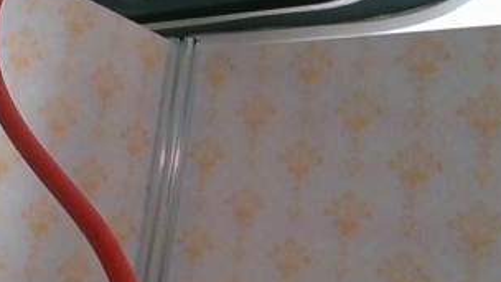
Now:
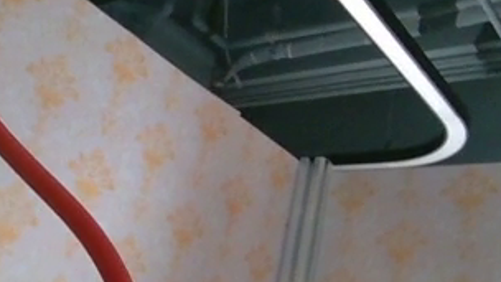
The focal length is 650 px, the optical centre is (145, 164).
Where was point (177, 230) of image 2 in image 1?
[50, 120]
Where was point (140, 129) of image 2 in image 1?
[4, 35]
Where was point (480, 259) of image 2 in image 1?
[316, 125]
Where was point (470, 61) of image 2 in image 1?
out of view
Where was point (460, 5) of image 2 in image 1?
out of view
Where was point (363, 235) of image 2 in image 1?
[225, 106]
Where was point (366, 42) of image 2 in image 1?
out of view
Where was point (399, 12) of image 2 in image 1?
out of view
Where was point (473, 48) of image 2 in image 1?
out of view
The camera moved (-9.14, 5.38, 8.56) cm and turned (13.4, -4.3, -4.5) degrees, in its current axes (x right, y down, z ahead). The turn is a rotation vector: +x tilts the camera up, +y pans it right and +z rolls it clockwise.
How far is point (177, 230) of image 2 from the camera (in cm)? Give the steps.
Same point in image 1: (50, 120)
Lens distortion: small
With the camera's turn undone = (50, 120) rotated by (-13.4, 4.3, 4.5) degrees = (97, 267)
Parallax in x = 97 - 177 = -80 px
Pixels from centre = 97 - 145 = -48 px
Depth = (focal length * move right - pixels from centre * move ahead) / parallax = (650 * (-9.14) - (-48) * 8.56) / (-80) = (-5941 - (-410.88)) / (-80) = -5530.12 / (-80) = 69.1 cm
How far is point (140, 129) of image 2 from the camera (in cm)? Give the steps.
Same point in image 1: (4, 35)
Lens distortion: small
With the camera's turn undone = (4, 35) rotated by (-13.4, 4.3, 4.5) degrees = (61, 181)
Parallax in x = 61 - 140 = -79 px
Pixels from centre = 61 - 145 = -84 px
Depth = (focal length * move right - pixels from centre * move ahead) / parallax = (650 * (-9.14) - (-84) * 8.56) / (-79) = (-5941 - (-719.04)) / (-79) = -5221.96 / (-79) = 66.1 cm
